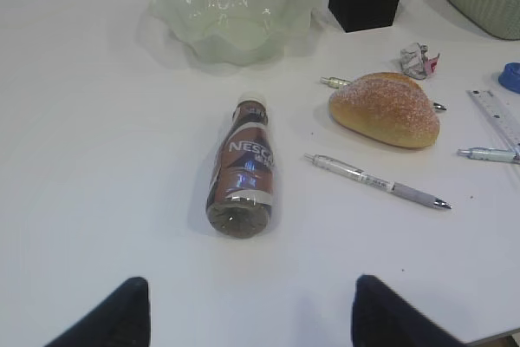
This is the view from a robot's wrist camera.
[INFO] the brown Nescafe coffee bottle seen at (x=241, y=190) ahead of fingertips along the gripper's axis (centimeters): 22.8
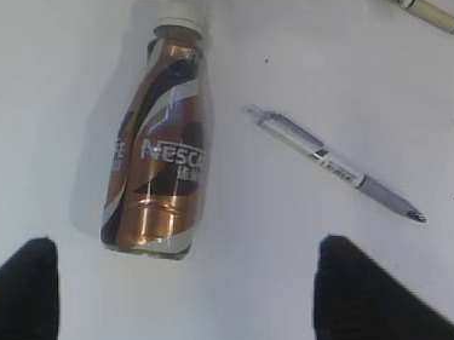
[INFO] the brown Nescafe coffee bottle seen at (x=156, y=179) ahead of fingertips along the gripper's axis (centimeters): 21.7
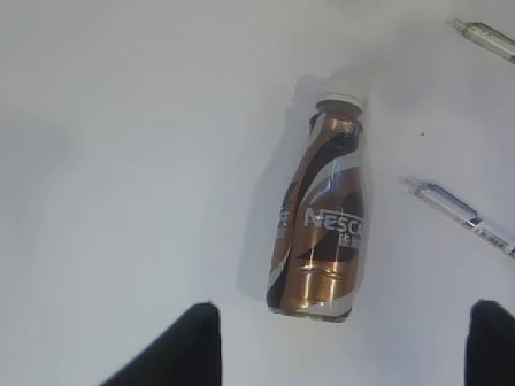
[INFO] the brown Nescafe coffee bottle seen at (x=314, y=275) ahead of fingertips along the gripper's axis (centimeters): 20.9
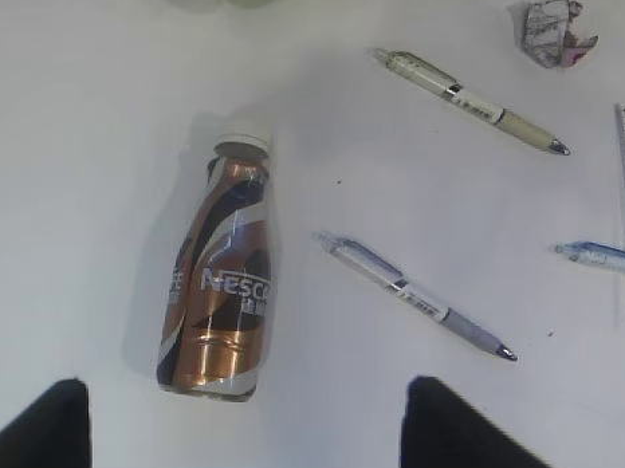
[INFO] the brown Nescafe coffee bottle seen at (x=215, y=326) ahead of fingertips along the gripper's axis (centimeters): 21.4
